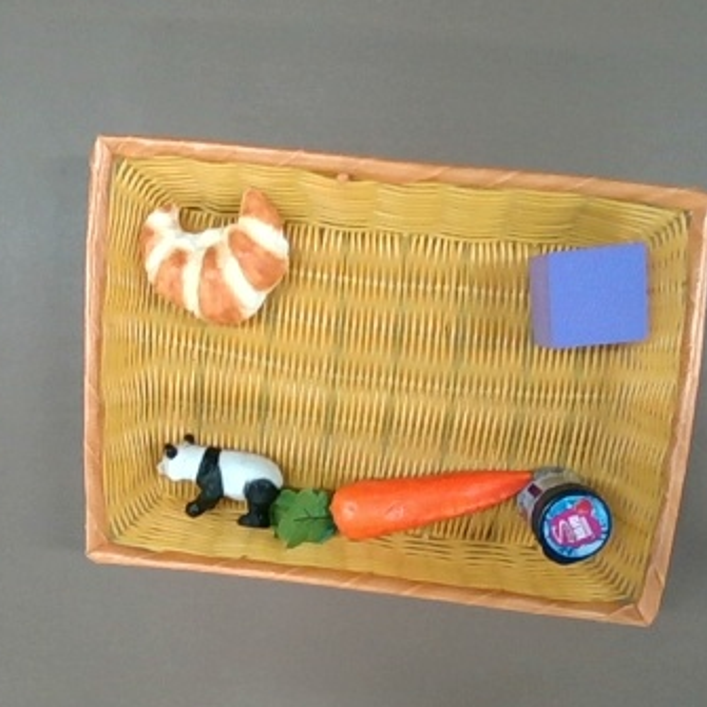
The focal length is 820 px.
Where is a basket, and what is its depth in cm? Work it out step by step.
Position in the image: (387, 364)
Edges: (88, 348), (693, 409)
Apparent size = sqrt((693 - 88)^2 + (409 - 348)^2) = 608 px
Real size: about 40.1 cm
Distance from the camera = focal length * real size / apparent size = 820 * 40.1 / 608 = 54.1 cm
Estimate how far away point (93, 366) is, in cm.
55.5
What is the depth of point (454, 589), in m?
0.56
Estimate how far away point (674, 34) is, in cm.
54.9
